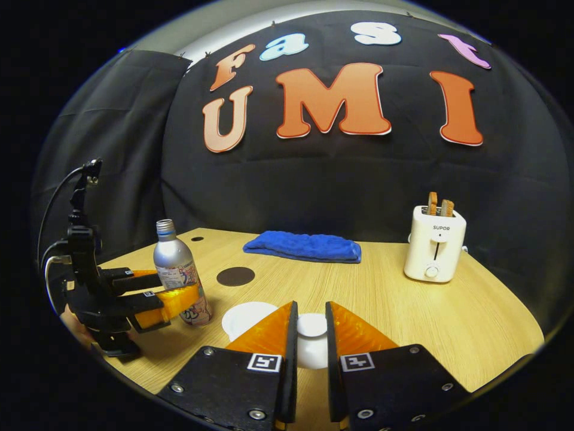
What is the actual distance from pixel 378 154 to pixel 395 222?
24.6 cm

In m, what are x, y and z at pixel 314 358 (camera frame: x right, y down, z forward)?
(0.013, 0.096, 0.082)

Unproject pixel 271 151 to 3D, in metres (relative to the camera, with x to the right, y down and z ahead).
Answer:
(-0.060, -0.255, 0.641)

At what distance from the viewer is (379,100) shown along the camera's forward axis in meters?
0.408

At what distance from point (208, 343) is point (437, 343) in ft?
1.128

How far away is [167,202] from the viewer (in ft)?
3.090

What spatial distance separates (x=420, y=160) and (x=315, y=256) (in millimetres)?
433

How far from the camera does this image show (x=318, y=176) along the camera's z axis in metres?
0.597

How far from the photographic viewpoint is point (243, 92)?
0.624 meters

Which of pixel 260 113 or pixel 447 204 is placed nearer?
pixel 447 204

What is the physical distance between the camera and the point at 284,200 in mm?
678

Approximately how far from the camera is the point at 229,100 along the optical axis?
2.188 ft

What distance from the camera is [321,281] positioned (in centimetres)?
40.9

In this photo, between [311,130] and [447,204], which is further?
[311,130]

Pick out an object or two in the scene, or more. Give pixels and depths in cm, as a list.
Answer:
- lid [312, 325]: 11.2 cm
- coaster [235, 276]: 44.6 cm

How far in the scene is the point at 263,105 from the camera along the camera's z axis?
1.959 ft

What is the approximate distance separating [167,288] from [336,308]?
23.7 cm

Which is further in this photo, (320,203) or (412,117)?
(320,203)
